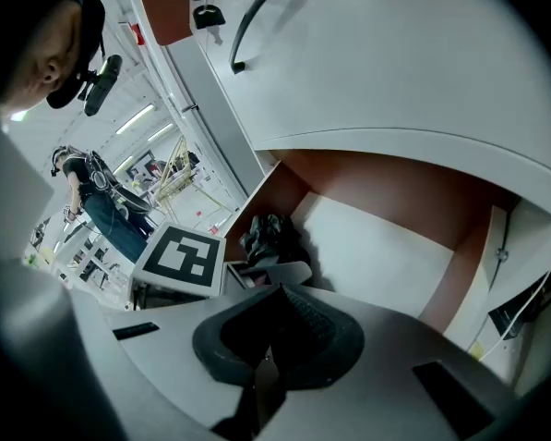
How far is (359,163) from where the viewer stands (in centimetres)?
11.3

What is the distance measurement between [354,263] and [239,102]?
269 mm

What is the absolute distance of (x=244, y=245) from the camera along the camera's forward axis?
0.209 metres

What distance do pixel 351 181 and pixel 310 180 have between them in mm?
92

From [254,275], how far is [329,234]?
13.7 cm

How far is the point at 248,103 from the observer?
134mm

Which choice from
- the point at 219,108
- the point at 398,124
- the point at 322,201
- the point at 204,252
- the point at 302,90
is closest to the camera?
the point at 398,124

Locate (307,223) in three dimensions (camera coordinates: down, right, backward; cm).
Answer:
(0.5, 6.0, -25.5)

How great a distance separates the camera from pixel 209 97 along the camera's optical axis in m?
0.389

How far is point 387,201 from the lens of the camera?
12.4cm

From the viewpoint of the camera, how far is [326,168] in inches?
6.49

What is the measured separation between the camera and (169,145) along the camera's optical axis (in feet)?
12.639

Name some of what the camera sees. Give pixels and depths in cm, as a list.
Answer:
- umbrella (271, 238): 20.6 cm

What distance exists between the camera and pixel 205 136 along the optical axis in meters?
0.451

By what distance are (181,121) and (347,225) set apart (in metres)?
1.135

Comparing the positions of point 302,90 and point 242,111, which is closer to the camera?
point 302,90

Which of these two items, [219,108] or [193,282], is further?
[219,108]

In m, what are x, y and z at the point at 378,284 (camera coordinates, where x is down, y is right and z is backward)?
(0.076, 0.120, -0.133)
